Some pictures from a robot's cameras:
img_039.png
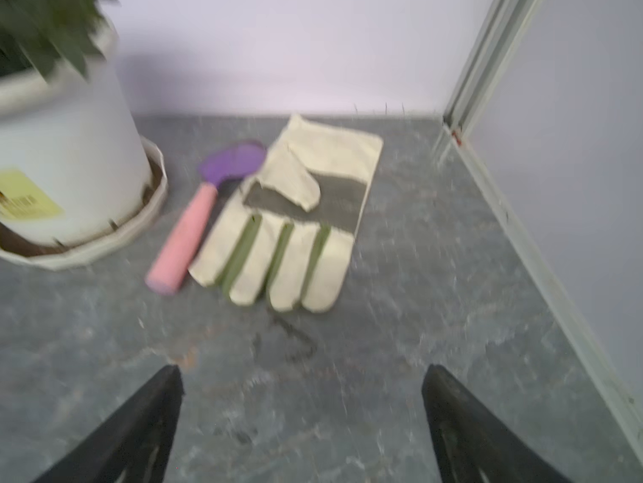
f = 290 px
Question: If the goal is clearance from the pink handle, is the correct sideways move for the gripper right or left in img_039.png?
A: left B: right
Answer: B

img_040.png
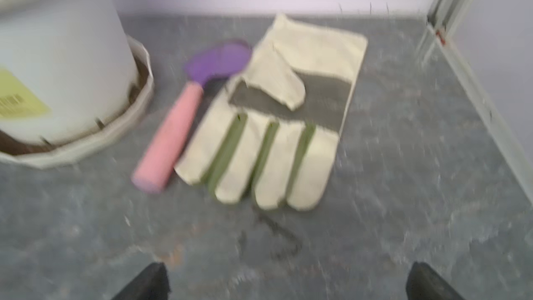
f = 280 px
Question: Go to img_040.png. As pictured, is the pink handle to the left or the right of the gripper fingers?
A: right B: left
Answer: B

